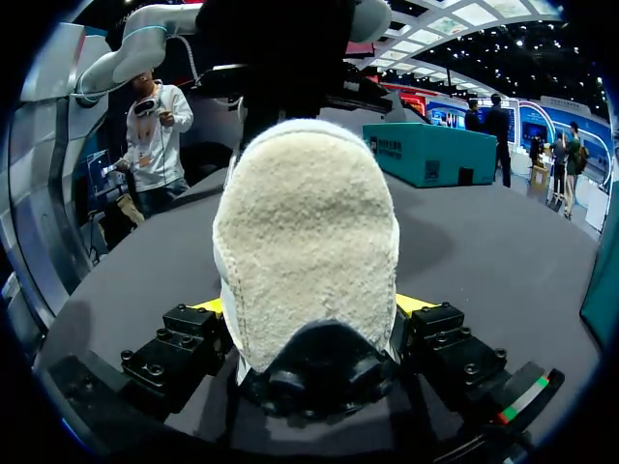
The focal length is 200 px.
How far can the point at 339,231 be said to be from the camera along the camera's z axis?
0.061 meters

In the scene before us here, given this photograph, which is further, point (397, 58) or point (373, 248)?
point (397, 58)

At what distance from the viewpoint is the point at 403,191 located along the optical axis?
38.1 cm

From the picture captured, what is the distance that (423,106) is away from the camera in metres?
4.167

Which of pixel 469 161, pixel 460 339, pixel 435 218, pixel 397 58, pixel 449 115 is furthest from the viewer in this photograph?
pixel 449 115

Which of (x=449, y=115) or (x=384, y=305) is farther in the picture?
(x=449, y=115)

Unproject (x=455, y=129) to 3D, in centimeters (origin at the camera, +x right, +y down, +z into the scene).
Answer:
(31.5, -20.9, 34.4)

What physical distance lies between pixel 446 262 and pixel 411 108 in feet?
10.201

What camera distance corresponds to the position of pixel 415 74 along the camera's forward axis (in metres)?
3.812

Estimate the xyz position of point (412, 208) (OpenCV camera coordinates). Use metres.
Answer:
(0.159, -0.023, 0.305)

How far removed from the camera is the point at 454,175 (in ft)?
1.283

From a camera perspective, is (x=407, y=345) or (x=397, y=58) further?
(x=397, y=58)

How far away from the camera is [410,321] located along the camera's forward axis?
77mm

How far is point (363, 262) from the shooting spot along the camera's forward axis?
0.061 metres

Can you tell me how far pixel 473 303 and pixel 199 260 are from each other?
0.922 feet

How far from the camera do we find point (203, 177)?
7.720 feet

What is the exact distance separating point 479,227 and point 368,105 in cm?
24.4

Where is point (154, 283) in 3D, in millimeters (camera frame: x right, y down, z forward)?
(-178, 68, 169)

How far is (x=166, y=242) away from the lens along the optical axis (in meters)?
0.258

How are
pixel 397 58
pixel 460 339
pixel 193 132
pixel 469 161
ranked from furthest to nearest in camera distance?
pixel 397 58, pixel 193 132, pixel 469 161, pixel 460 339

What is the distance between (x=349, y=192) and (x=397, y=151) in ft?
1.563

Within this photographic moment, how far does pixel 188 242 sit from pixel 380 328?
280 millimetres

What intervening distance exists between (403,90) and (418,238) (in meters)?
5.453
